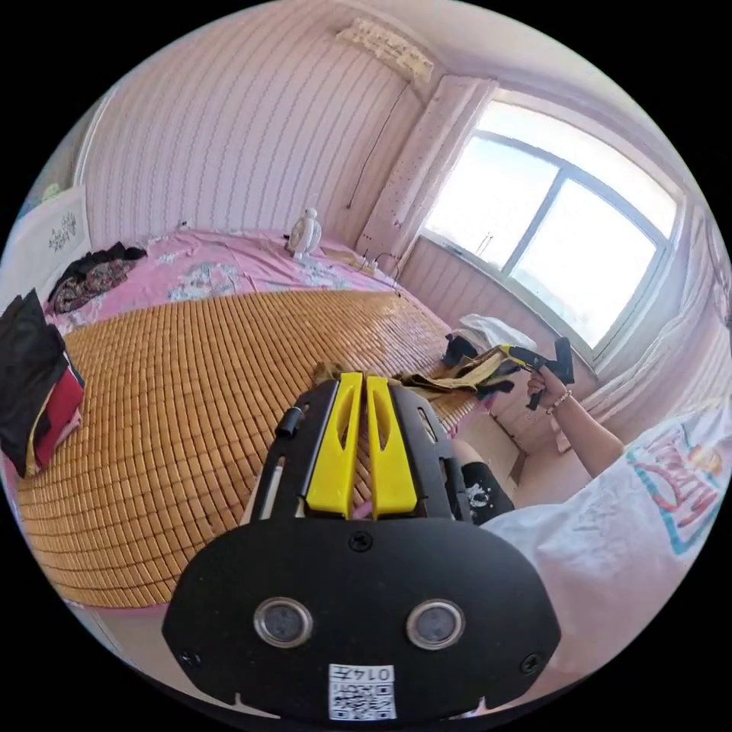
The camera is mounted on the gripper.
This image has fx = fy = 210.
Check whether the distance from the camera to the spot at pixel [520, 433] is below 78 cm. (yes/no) No
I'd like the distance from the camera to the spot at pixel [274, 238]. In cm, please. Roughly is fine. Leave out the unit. 157
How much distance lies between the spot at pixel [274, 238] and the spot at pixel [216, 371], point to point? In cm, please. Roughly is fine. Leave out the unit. 158
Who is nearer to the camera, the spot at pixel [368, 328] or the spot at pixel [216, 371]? spot at pixel [216, 371]
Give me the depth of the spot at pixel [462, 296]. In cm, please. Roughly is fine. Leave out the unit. 198
